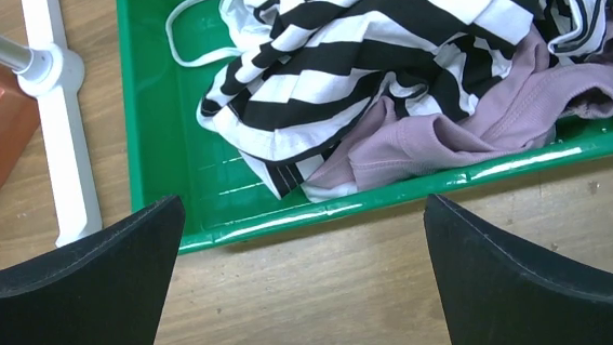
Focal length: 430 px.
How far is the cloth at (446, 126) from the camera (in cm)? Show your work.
Actual size ~ 19.8 cm
Opposite edges: (304, 189), (590, 64)
Size in the image = sqrt((590 - 304)**2 + (189 - 64)**2) = 312 px
Depth = focal length * actual size / size in the image = 430 * 19.8 / 312 = 27.3 cm
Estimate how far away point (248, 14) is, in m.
0.368
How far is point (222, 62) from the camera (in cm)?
37.5
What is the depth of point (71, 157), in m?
0.384
